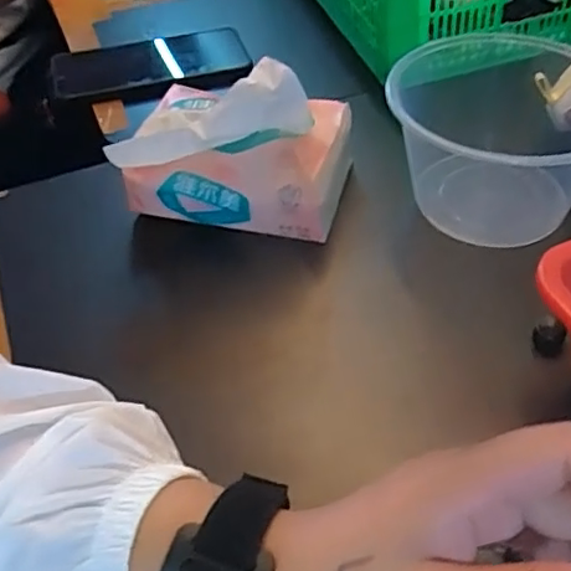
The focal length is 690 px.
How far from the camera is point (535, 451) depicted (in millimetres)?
214

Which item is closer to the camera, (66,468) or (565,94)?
(66,468)

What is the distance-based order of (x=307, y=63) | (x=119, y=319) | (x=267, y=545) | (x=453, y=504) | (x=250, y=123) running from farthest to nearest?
(x=307, y=63) → (x=119, y=319) → (x=250, y=123) → (x=267, y=545) → (x=453, y=504)

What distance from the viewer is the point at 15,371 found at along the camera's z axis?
0.32m

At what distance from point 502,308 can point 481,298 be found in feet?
0.06

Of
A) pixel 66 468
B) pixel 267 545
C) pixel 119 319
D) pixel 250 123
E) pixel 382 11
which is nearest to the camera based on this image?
pixel 267 545

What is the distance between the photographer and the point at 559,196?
0.43 meters

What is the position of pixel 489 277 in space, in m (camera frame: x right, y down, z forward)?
(0.153, -0.007, 0.507)

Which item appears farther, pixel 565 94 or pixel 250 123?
pixel 565 94

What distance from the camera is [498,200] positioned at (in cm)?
44.5

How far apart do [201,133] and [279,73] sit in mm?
57

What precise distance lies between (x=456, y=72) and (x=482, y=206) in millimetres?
186

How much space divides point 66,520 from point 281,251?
22.8 centimetres

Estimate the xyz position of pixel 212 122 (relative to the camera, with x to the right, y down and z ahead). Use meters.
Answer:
(-0.041, -0.092, 0.384)

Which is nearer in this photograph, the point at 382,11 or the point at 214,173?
the point at 214,173

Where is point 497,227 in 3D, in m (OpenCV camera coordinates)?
(0.138, -0.038, 0.440)

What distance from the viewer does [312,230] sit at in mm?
435

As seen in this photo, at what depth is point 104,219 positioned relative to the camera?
0.48m

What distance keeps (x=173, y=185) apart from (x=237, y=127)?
67 mm

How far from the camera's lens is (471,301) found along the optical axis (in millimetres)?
521

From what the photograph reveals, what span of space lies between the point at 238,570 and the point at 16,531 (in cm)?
8.7

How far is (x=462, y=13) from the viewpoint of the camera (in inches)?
21.59

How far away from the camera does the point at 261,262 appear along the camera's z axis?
44.9cm
